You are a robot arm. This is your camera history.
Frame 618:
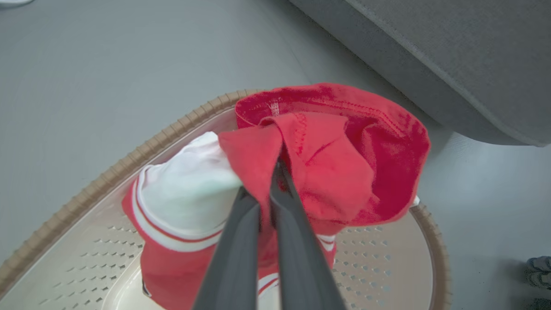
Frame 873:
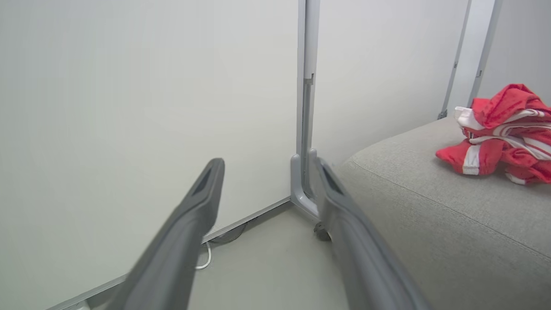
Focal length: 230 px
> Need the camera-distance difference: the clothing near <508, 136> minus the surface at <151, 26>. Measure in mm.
Around -60 mm
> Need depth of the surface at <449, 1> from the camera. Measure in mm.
Around 1030 mm
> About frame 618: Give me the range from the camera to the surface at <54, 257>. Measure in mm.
Around 147 mm
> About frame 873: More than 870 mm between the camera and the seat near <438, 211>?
No
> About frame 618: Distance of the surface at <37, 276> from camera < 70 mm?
No
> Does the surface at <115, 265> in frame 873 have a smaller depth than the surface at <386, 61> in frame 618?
No
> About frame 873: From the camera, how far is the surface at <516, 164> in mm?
Around 348 mm
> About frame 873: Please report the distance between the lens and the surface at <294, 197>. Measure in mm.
Around 847 mm
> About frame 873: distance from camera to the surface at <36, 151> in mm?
Around 390 mm
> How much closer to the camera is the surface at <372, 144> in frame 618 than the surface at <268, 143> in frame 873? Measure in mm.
555 mm
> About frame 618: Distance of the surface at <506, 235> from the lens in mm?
Around 394 mm
